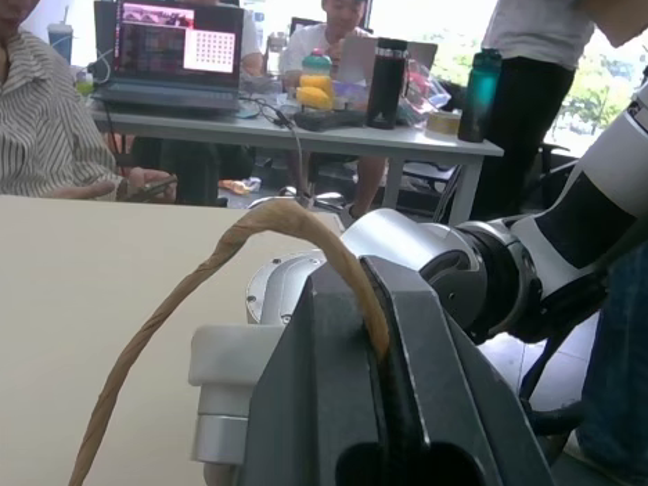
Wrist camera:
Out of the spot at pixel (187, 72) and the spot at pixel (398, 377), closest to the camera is the spot at pixel (398, 377).
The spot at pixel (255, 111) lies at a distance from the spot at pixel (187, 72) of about 0.6 ft.
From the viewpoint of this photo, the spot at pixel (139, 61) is 4.0 ft away.
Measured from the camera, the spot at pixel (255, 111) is 3.9 ft away.
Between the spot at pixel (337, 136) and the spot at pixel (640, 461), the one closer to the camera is the spot at pixel (337, 136).
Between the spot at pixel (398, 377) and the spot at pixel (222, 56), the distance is 4.1 ft.
